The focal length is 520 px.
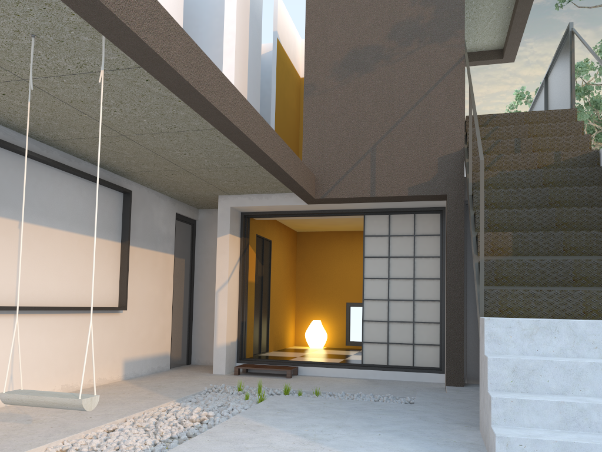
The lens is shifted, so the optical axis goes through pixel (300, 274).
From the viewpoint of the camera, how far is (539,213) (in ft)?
13.3

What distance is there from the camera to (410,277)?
6233mm

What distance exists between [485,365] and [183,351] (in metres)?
4.91

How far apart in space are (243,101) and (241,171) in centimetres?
163

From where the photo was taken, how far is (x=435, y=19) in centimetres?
558

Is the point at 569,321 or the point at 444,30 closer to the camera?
the point at 569,321

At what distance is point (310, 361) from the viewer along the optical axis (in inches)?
257

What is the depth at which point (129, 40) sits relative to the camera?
2.39 meters

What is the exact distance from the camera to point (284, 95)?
8.59m

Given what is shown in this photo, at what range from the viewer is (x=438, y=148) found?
18.0 feet

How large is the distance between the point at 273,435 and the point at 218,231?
12.1 feet

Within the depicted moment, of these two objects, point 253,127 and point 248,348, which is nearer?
point 253,127

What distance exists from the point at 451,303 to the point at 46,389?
3.91 metres

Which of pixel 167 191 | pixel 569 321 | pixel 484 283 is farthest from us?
pixel 167 191

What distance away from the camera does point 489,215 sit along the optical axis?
416 centimetres

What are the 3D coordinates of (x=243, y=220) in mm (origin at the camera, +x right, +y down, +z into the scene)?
(-742, -707, 6715)

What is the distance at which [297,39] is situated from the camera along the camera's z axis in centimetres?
935

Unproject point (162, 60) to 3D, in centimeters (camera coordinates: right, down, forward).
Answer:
(-69, -107, 258)

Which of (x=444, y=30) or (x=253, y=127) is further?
(x=444, y=30)

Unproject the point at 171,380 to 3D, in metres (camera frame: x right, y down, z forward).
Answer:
(-1.42, 1.15, 5.67)

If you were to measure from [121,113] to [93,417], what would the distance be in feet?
7.21

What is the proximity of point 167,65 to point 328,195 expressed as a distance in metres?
3.26

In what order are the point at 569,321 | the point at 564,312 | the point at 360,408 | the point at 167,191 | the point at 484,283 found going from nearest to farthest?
the point at 569,321 → the point at 564,312 → the point at 484,283 → the point at 360,408 → the point at 167,191
